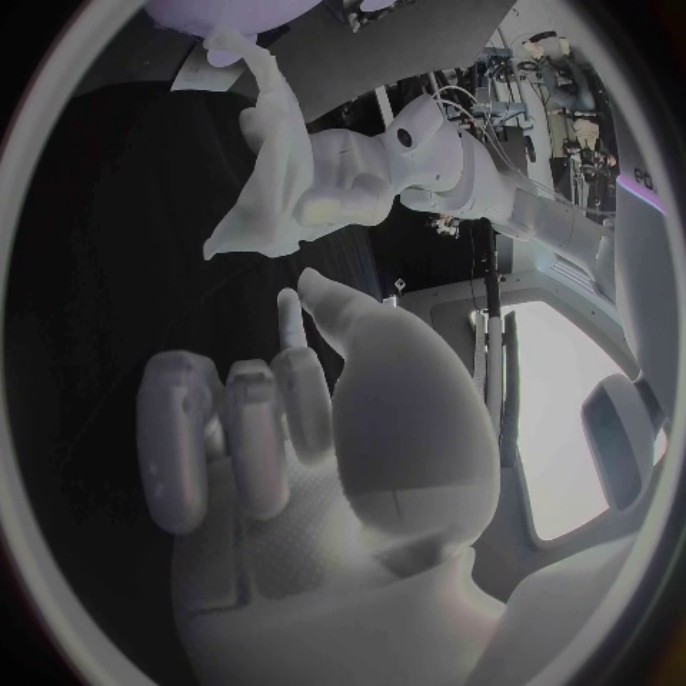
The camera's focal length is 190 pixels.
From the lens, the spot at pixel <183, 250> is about 44 cm away.
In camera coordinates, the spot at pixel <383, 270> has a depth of 297 cm.
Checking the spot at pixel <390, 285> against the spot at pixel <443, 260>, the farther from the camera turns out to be the spot at pixel <390, 285>.
